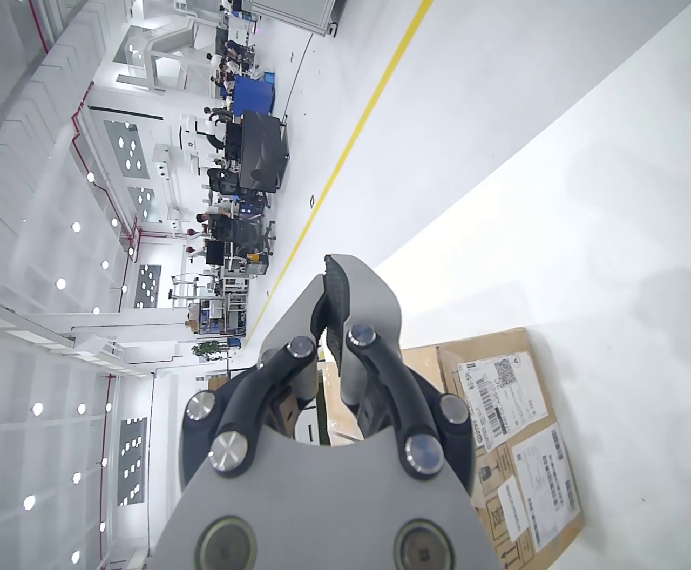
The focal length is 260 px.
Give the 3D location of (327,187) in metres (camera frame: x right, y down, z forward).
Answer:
(-0.068, -0.855, 2.478)

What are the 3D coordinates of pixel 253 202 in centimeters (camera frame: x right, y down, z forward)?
(-144.0, -129.6, 456.9)

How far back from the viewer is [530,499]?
226 millimetres

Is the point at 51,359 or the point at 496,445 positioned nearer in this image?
the point at 496,445

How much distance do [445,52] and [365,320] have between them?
1697mm

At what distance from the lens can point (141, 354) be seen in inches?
247.01

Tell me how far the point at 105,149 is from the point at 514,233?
28.314 feet

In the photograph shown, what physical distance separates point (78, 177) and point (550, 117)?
25.858 ft

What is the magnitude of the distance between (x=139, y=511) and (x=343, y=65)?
8.878 metres

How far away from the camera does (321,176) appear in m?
2.623

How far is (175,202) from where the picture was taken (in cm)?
653.8

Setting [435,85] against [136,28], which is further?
[136,28]

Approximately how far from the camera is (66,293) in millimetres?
5042

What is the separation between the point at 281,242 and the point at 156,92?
15.631 feet

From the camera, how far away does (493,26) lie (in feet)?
3.186

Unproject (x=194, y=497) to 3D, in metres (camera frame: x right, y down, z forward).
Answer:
(-0.028, 0.044, 0.048)

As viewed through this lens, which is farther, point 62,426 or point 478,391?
point 62,426

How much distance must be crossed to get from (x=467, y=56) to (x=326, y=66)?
2004mm

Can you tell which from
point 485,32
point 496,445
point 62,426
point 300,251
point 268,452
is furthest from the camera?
point 62,426

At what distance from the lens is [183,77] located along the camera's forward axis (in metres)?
5.275

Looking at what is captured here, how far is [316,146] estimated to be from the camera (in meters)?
2.772

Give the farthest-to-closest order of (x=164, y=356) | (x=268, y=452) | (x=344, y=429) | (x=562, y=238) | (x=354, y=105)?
(x=164, y=356)
(x=354, y=105)
(x=344, y=429)
(x=562, y=238)
(x=268, y=452)

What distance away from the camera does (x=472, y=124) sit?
1084 mm
